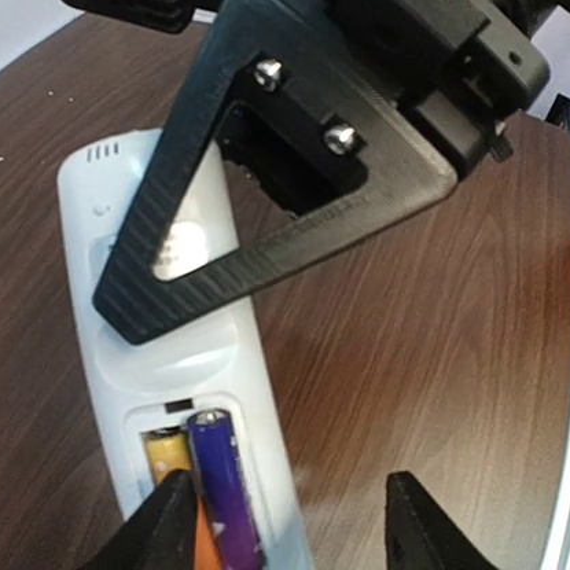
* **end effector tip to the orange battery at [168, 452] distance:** 2.9 cm.
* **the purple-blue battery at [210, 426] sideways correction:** 1.8 cm left.
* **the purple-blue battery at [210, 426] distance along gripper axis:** 1.0 cm.
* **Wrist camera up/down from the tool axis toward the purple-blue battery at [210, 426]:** Up.
